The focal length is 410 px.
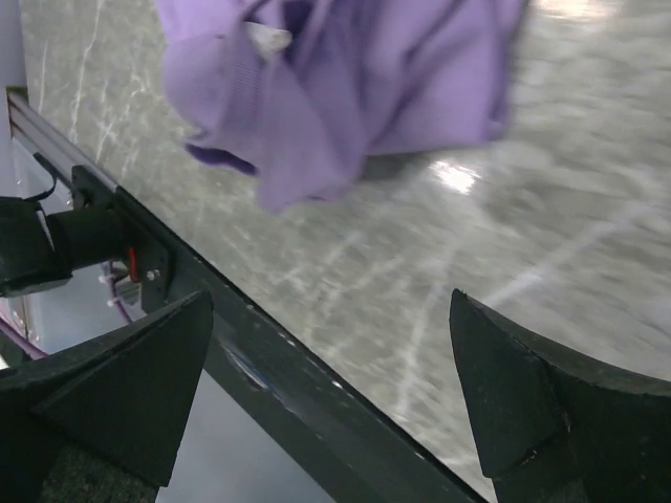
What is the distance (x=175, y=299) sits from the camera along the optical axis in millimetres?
441

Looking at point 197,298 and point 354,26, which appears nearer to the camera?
point 197,298

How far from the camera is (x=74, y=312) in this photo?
640 mm

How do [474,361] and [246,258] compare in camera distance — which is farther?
[246,258]

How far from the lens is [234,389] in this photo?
0.418m

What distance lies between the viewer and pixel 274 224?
32.3cm

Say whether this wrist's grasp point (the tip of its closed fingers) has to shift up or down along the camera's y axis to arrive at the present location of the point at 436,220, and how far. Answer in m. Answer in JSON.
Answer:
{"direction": "up", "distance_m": 0.035}

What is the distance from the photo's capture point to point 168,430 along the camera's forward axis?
11.2 cm

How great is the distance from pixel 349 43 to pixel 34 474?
0.608 ft

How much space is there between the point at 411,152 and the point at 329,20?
0.283 feet

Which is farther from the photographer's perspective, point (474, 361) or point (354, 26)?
point (354, 26)

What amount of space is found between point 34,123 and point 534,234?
0.631 metres

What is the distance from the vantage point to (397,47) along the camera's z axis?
194 mm

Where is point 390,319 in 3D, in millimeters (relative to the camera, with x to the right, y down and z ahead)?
(32, 47, 280)

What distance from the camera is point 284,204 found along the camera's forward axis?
20.1 cm

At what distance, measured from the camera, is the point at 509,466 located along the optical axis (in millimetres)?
95

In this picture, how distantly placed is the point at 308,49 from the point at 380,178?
0.098 m

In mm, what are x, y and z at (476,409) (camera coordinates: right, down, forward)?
(38, 46, 118)

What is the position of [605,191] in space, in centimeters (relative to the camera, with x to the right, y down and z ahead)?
(11.9, -2.7, 18.6)

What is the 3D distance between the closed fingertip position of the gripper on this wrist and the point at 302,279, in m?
0.173

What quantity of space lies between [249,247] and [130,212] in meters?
0.181

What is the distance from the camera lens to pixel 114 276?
503 millimetres

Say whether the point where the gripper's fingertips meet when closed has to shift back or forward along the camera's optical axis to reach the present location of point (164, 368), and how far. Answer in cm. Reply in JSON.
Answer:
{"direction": "back", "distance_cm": 4.0}

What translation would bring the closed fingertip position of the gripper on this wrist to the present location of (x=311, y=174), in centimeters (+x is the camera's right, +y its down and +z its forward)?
(-0.9, -5.2, 3.7)

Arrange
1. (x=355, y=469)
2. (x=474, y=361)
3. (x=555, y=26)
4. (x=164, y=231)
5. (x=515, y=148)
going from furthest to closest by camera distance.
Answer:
(x=164, y=231)
(x=355, y=469)
(x=515, y=148)
(x=555, y=26)
(x=474, y=361)

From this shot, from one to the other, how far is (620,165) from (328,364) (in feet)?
0.782

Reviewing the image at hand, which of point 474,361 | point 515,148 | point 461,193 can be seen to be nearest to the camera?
point 474,361
